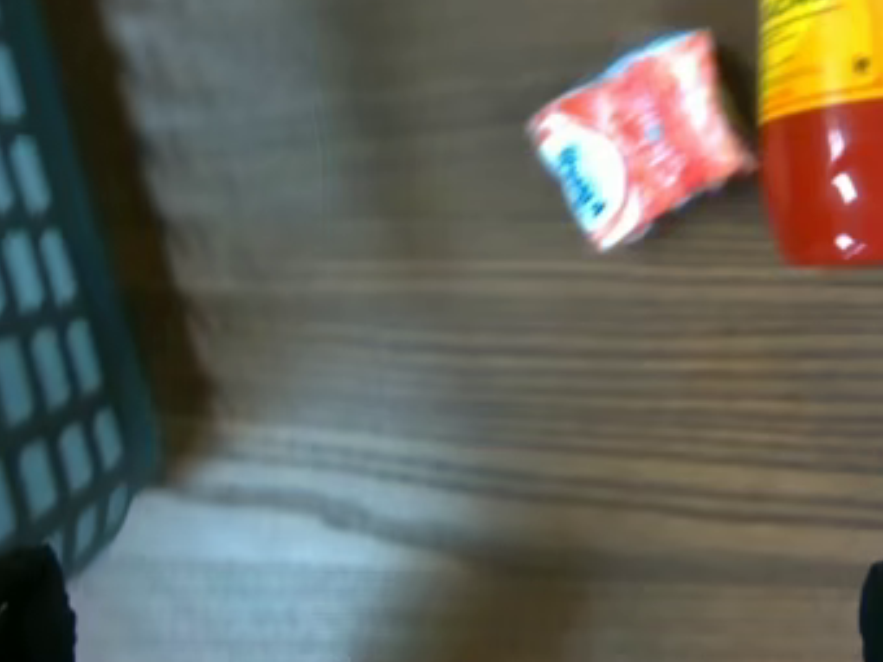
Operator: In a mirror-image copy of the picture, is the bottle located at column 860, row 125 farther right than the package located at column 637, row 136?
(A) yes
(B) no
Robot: (B) no
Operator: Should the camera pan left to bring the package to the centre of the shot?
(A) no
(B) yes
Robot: (A) no
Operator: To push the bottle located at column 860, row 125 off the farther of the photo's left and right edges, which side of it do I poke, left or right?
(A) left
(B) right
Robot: (B) right
